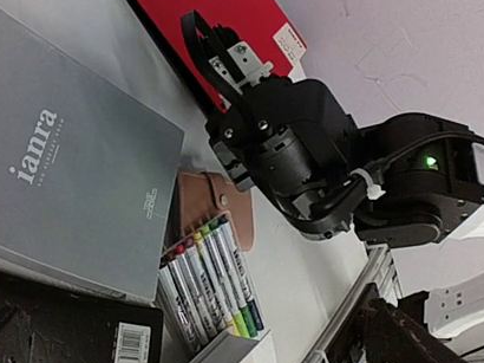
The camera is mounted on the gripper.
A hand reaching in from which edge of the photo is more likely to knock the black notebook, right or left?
Left.

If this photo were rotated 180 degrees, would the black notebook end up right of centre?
Yes.

